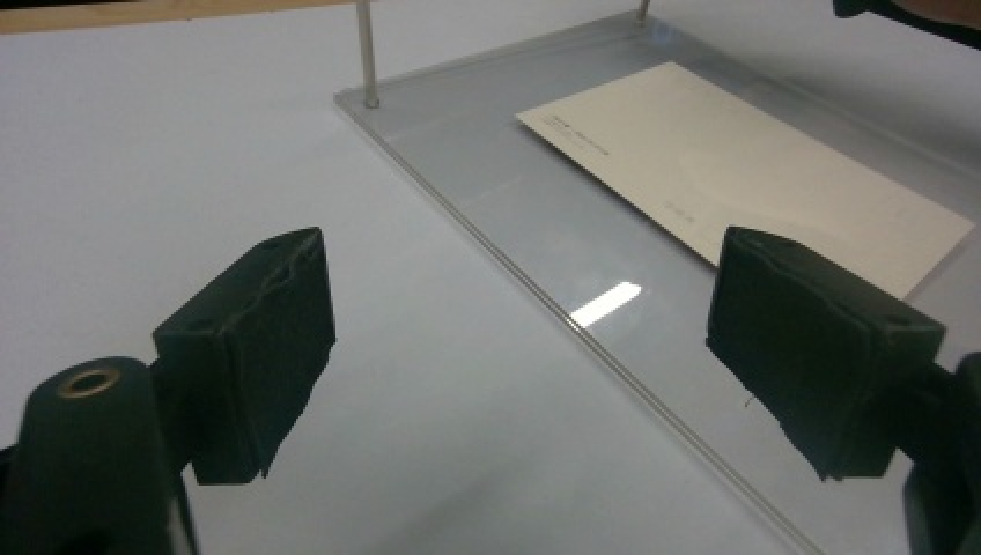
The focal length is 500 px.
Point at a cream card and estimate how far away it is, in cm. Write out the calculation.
Pixel: (706, 163)
Edges: (572, 98), (917, 282)
Size in pixels = sqrt((917 - 572)^2 + (282 - 98)^2) = 391 px
True size: about 19.4 cm
Distance from the camera = focal length * true size / size in pixels = 500 * 19.4 / 391 = 24.8 cm
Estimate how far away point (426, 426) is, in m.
0.144
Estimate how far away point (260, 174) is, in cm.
21.7
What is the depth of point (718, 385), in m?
0.166
